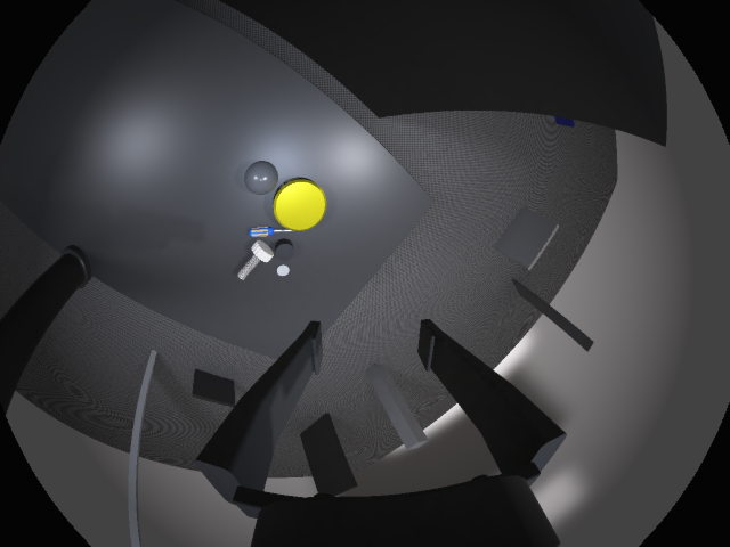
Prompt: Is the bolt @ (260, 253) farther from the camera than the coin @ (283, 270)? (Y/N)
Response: N

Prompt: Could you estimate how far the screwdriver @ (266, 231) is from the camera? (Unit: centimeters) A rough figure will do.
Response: about 37 centimetres

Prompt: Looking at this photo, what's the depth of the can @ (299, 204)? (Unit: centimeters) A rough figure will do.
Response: about 35 centimetres

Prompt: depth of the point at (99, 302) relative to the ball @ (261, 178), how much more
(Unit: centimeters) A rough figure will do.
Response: about 56 centimetres

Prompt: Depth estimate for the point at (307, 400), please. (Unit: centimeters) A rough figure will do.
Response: about 204 centimetres

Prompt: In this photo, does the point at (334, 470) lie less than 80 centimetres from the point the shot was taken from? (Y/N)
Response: N

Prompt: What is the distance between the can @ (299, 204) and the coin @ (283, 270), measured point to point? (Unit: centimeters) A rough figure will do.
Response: about 14 centimetres

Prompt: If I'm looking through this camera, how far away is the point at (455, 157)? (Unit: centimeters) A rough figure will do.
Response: about 135 centimetres

